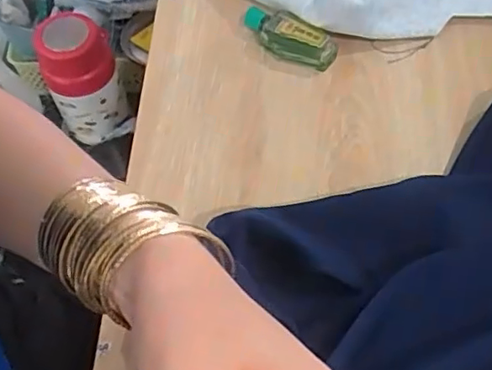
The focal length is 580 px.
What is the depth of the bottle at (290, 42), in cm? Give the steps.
Endpoints: (243, 15), (334, 60)
True size ~ 8.8 cm
Apparent size = sqrt((334 - 243)**2 + (60 - 15)**2) = 102 px
Depth = focal length * true size / apparent size = 580 * 8.8 / 102 = 50.0 cm
